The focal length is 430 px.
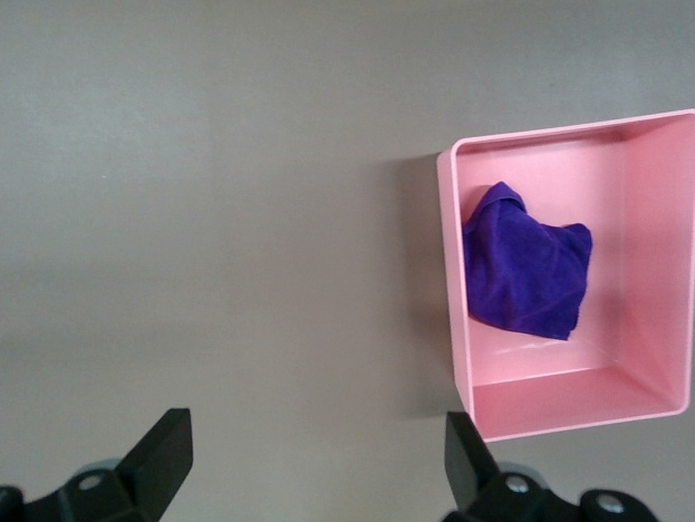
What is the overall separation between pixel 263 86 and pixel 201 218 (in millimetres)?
166

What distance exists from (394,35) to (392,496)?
1.939 ft

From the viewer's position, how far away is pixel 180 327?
53.5cm

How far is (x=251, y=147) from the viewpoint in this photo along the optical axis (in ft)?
1.615

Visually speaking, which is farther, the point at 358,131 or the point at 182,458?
the point at 358,131

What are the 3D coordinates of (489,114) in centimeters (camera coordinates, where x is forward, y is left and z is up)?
(49.2, -16.2, 16.8)

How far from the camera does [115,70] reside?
0.471m

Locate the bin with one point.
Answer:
(453,284)

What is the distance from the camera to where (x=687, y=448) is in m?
0.594

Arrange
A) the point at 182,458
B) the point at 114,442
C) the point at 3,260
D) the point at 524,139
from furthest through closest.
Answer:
the point at 114,442
the point at 3,260
the point at 524,139
the point at 182,458

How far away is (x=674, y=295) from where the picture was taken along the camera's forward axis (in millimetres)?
467

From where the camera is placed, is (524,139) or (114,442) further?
(114,442)

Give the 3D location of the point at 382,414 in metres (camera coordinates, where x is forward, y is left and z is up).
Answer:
(0.569, -0.046, -0.203)

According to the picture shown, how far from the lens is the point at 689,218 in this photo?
0.433m

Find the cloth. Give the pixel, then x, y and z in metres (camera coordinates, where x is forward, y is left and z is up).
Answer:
(522, 274), at (0.496, -0.203, -0.016)

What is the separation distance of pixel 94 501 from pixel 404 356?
0.477m

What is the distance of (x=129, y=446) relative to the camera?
0.568 m

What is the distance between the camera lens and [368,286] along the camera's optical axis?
53.1 centimetres

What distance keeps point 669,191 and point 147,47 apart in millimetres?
581
